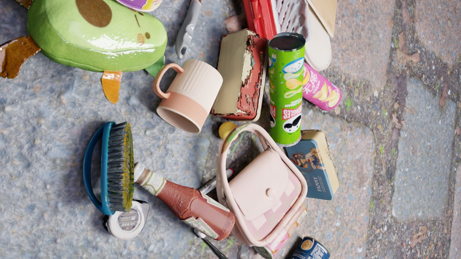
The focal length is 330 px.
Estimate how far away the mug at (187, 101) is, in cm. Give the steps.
Edge pixels: (197, 59), (169, 124)
True size across the line of sight ≈ 12.2 cm
Size in pixels = √((197 − 169)² + (124 − 59)²) = 71 px
Depth = focal length × true size ÷ size in pixels = 330 × 12.2 ÷ 71 = 56.7 cm
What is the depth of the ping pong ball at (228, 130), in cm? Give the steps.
Edge pixels: (233, 122), (220, 137)
True size across the line of sight ≈ 4.0 cm
Size in pixels = √((233 − 220)² + (137 − 122)²) = 20 px
Depth = focal length × true size ÷ size in pixels = 330 × 4.0 ÷ 20 = 66.0 cm
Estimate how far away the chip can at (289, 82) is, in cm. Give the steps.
Edge pixels: (286, 32), (286, 146)
True size across the line of sight ≈ 23.4 cm
Size in pixels = 146 − 32 = 114 px
Depth = focal length × true size ÷ size in pixels = 330 × 23.4 ÷ 114 = 67.7 cm
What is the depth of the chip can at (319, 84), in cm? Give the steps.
Edge pixels: (303, 73), (340, 101)
True size across the line of sight ≈ 11.1 cm
Size in pixels = √((340 − 303)² + (101 − 73)²) = 46 px
Depth = focal length × true size ÷ size in pixels = 330 × 11.1 ÷ 46 = 79.6 cm
